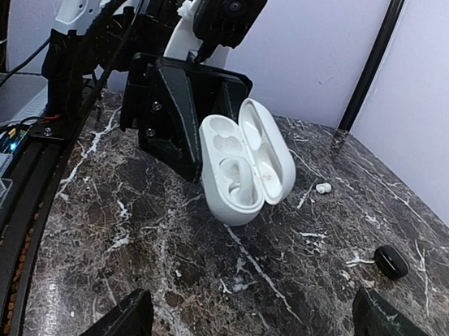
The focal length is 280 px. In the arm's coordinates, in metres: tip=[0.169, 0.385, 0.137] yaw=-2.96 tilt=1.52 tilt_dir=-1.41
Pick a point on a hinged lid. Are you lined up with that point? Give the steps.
Hinged lid: at (274, 168)
Spot straight below the gripper: below the image
Error right in the image ~ 0.001 m
Error up in the image ~ 0.058 m
Image right, in the arm's axes = (cos(yaw), sin(yaw)) = (cos(-2.96), sin(-2.96)) = (-0.984, -0.181)
Image up, in the arm's axes = (-sin(yaw), cos(yaw)) = (0.181, -0.984)
Move = error right * image right + error up * image up = 0.001 * (-0.984, -0.181) + 0.058 * (0.181, -0.984) = (0.010, -0.057) m
Target = tip + move = (0.169, 0.385) + (0.010, -0.057) = (0.179, 0.328) m
Distance to move = sqrt(0.010**2 + (-0.057)**2) = 0.058 m
Lined up (within 0.02 m)? 0.058 >= 0.02, so no
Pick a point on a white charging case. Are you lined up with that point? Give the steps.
White charging case: at (248, 168)
Spot straight below the gripper: below the image
Error right in the image ~ -0.010 m
Error up in the image ~ 0.062 m
Image right, in the arm's axes = (cos(yaw), sin(yaw)) = (cos(-2.96), sin(-2.96)) = (-0.984, -0.181)
Image up, in the arm's axes = (-sin(yaw), cos(yaw)) = (0.181, -0.984)
Move = error right * image right + error up * image up = -0.010 * (-0.984, -0.181) + 0.062 * (0.181, -0.984) = (0.021, -0.059) m
Target = tip + move = (0.169, 0.385) + (0.021, -0.059) = (0.190, 0.326) m
Distance to move = sqrt(0.021**2 + (-0.059)**2) = 0.063 m
Lined up (within 0.02 m)? 0.063 >= 0.02, so no
